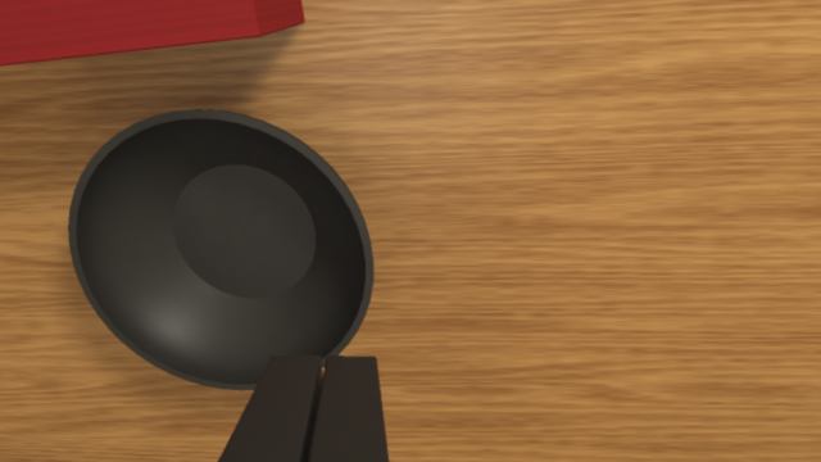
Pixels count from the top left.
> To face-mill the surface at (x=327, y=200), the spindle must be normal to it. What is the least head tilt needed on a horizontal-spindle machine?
48°.
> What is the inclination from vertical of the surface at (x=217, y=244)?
90°.
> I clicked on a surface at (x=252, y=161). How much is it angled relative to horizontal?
33°.
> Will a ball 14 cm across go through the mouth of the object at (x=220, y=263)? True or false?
False.
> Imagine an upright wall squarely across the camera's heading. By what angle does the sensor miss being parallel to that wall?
67°.
